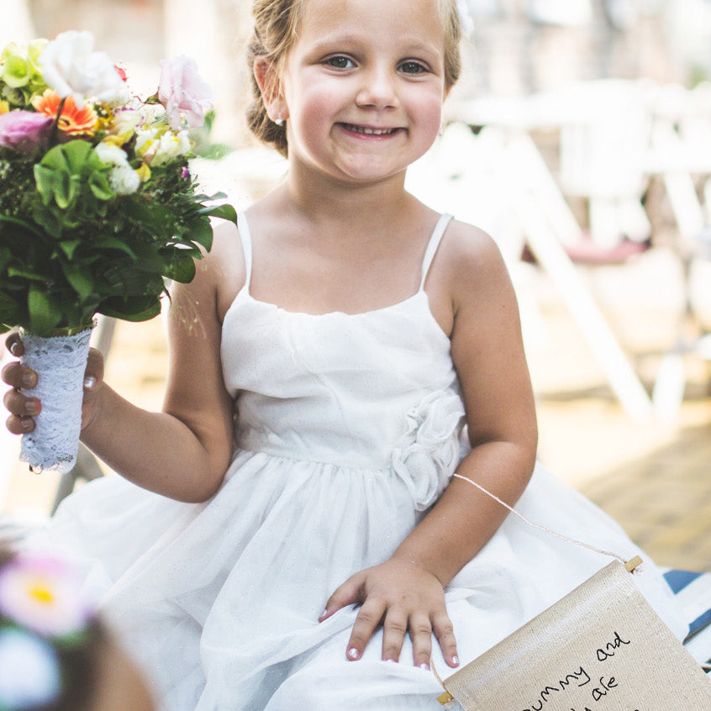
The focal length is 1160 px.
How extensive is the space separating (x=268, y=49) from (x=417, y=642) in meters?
0.83

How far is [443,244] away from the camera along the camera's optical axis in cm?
157

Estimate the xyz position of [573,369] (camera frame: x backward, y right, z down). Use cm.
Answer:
(-540, 102, 6)

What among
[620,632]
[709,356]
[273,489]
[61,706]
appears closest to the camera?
[61,706]

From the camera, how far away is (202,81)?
1.33 metres

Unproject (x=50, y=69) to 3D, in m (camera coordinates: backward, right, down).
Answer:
(-1.17, -0.31, -0.29)

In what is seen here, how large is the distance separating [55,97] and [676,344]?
3.78 m

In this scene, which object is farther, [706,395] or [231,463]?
[706,395]

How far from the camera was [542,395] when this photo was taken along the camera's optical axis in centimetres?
495

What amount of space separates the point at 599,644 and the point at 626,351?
4640mm

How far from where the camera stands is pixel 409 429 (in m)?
1.49

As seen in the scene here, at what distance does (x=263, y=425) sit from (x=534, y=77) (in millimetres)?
9893

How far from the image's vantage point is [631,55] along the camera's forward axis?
1244 centimetres

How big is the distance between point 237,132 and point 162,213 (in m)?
6.31

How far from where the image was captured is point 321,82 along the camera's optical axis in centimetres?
146

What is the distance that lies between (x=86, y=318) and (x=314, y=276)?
0.38m

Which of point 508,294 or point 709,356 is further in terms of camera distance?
point 709,356

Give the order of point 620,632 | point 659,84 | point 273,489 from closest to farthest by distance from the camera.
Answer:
point 620,632 → point 273,489 → point 659,84

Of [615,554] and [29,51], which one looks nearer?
[29,51]

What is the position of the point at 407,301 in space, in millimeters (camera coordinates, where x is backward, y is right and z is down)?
(-1511, 68, -71)

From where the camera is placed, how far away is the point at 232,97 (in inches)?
306

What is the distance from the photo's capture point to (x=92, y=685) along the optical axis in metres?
0.57

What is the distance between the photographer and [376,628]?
133 cm
